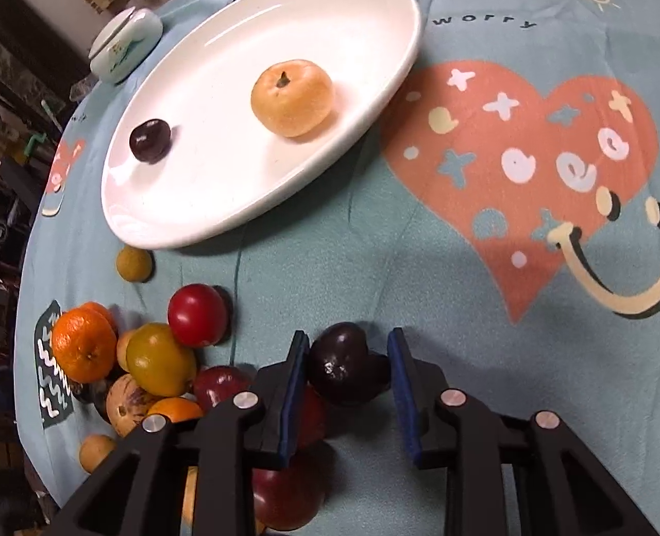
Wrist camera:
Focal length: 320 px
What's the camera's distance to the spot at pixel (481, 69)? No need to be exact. 5 inches
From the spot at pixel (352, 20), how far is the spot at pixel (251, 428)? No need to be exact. 9 inches
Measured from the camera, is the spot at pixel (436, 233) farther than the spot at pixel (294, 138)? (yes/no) no
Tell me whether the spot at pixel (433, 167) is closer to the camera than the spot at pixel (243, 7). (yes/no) yes
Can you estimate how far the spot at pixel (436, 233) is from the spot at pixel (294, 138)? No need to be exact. 4 inches
